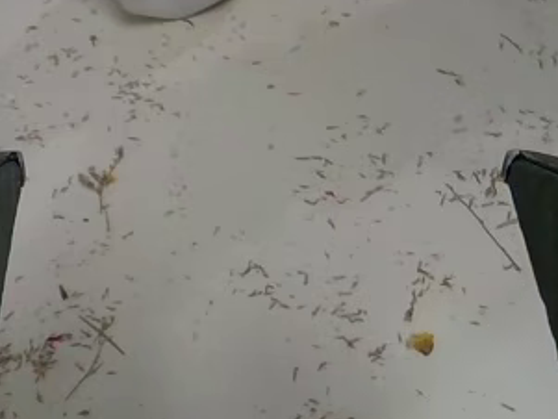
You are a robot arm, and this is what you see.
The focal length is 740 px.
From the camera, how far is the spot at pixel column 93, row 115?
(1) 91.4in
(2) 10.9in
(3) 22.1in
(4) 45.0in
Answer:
2
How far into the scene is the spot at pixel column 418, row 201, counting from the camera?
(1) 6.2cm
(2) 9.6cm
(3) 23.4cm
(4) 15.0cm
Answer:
3
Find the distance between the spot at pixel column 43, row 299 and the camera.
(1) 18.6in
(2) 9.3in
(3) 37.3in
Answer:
2
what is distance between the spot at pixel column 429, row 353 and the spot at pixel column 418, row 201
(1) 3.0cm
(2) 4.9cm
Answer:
2
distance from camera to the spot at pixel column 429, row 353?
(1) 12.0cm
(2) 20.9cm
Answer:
2
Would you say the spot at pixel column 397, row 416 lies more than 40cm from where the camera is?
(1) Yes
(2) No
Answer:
2
